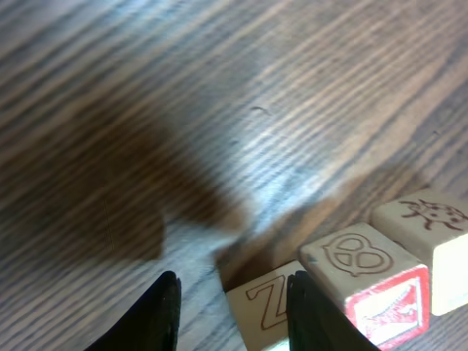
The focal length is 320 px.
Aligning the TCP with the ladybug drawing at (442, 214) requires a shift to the right.
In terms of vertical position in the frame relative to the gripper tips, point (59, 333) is further down.
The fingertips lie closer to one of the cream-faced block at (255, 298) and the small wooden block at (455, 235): the cream-faced block.
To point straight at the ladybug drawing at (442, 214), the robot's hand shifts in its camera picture up.
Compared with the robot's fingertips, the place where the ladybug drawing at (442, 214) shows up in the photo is higher.
